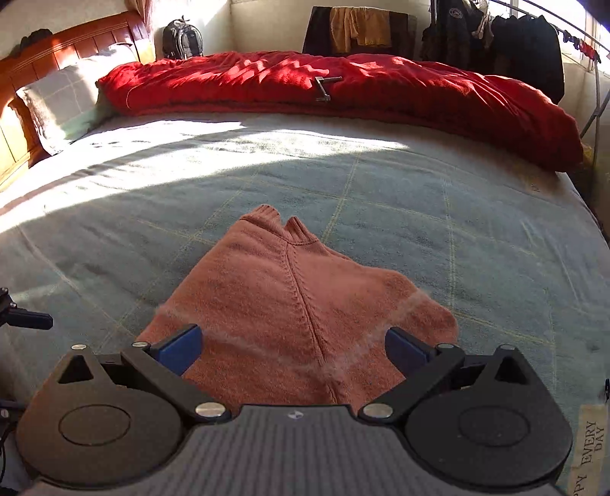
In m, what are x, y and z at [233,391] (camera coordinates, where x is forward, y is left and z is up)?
(0.176, 0.041, -0.087)

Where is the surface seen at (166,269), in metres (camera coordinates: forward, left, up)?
(0.326, 0.157, -0.008)

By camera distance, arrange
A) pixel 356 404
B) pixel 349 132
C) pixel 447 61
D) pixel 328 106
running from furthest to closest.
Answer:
pixel 447 61 → pixel 328 106 → pixel 349 132 → pixel 356 404

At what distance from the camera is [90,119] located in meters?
0.88

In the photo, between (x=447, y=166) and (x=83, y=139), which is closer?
(x=447, y=166)

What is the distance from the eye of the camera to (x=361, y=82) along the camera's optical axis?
606mm

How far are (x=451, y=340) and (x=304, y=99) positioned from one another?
696mm

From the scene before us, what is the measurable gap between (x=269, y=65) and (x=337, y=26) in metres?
0.93

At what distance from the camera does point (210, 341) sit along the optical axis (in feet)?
0.66

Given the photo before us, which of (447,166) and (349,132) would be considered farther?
(349,132)

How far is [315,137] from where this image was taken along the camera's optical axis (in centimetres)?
56.4

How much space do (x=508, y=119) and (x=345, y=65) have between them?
0.52m

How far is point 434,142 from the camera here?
0.54 meters

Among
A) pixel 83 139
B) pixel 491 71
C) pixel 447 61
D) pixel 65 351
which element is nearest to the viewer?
pixel 65 351

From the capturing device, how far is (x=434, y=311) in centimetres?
20.9

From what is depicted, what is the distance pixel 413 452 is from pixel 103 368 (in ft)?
0.29

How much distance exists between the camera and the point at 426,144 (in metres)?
0.53

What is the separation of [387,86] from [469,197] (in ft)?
1.24

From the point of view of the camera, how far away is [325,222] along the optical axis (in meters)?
0.37

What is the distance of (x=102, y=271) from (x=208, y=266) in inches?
7.54

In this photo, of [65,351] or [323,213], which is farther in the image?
[323,213]

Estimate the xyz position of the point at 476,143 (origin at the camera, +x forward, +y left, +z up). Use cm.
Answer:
(56.1, -45.3, 29.7)

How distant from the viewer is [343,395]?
172mm
